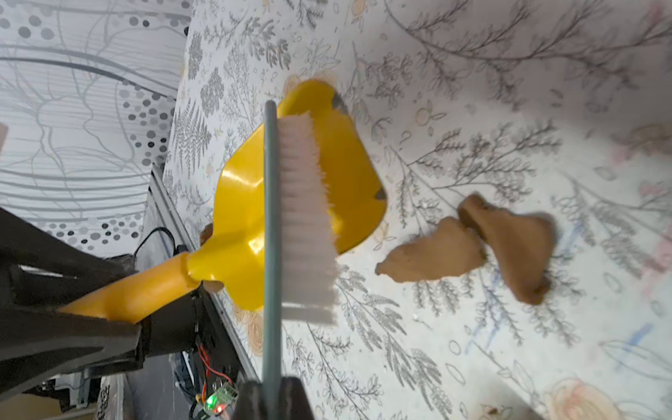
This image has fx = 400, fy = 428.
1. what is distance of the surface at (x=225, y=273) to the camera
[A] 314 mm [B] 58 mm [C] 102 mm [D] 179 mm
D
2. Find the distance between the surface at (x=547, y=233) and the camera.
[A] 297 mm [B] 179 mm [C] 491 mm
B
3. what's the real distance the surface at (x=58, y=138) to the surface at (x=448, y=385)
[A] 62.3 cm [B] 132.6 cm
A
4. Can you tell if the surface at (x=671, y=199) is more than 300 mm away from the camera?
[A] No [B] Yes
A
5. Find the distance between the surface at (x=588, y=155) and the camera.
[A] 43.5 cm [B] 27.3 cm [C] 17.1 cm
C
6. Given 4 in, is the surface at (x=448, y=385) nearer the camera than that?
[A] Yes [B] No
B
